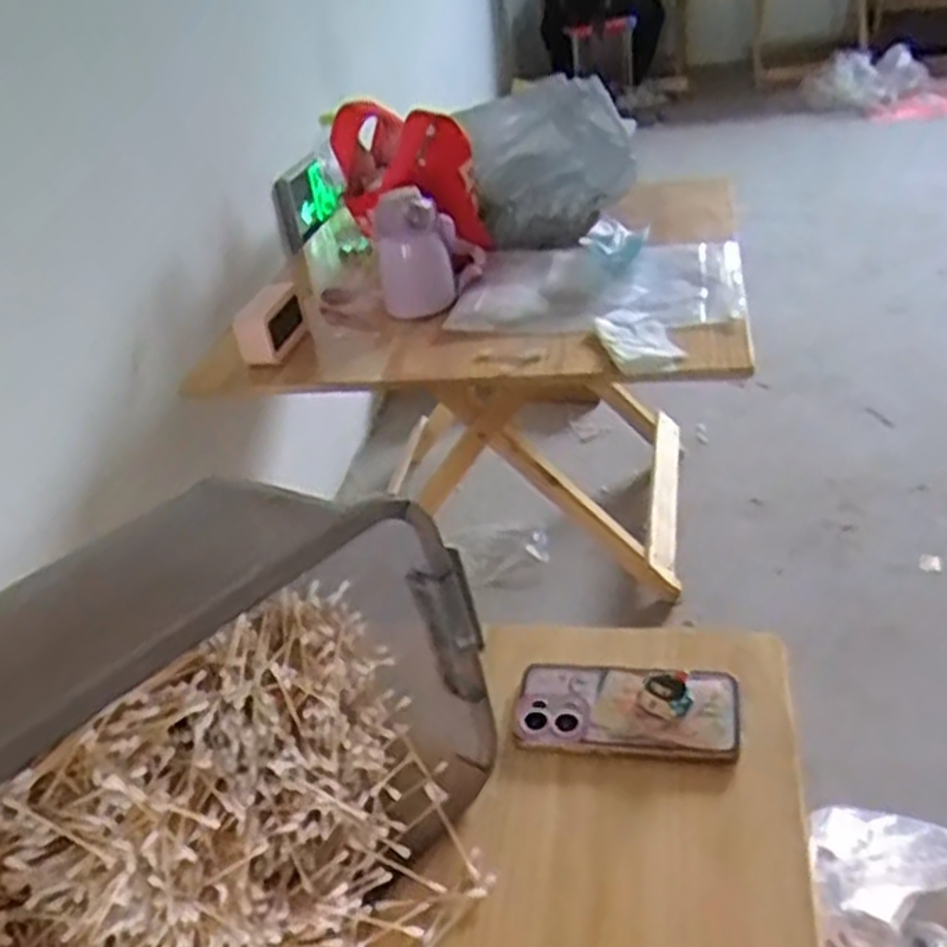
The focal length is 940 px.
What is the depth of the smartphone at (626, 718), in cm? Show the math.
Edges: (514, 707), (739, 717)
Physical span across the view ≈ 16.8 cm
Apparent span = sqrt((739 - 514)^2 + (717 - 707)^2) = 225 px
Distance from the camera = focal length * physical span / apparent span = 940 * 16.8 / 225 = 70.2 cm
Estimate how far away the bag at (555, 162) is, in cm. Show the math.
Edges: (528, 86), (575, 243)
Physical span across the view ≈ 28.0 cm
Apparent span = sqrt((575 - 528)^2 + (243 - 86)^2) = 164 px
Distance from the camera = focal length * physical span / apparent span = 940 * 28.0 / 164 = 160.5 cm
